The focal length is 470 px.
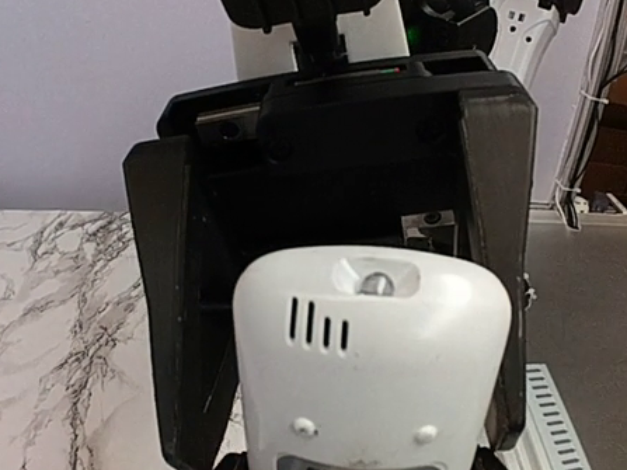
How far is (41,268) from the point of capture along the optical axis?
54.0 centimetres

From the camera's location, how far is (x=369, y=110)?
0.115 meters

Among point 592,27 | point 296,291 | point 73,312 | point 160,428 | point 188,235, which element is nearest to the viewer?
point 296,291

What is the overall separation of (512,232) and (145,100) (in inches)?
24.74

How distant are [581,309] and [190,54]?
598 millimetres

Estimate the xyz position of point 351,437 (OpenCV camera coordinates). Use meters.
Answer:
(0.005, 0.030, 0.065)

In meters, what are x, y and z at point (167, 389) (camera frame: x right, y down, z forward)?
(-0.030, 0.031, 0.091)

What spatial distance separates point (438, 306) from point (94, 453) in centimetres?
39.0

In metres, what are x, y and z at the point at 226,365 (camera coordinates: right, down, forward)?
(-0.023, 0.035, 0.122)

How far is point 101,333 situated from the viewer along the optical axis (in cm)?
46.1

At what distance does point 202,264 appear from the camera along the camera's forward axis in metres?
0.120

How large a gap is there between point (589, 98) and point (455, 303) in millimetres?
687

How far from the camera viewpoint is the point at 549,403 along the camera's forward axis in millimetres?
396

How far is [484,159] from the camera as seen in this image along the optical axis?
100 mm

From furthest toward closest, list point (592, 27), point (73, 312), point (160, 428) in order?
point (592, 27) > point (73, 312) > point (160, 428)

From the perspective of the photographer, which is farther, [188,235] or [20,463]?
[20,463]

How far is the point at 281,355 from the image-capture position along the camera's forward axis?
6.7 centimetres

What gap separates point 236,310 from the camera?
0.073 metres

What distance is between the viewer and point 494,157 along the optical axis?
10.0 cm

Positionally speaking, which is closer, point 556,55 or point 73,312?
point 73,312

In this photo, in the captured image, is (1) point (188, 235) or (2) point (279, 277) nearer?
(2) point (279, 277)

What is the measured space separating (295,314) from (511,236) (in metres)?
0.052

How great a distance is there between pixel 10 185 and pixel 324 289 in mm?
817
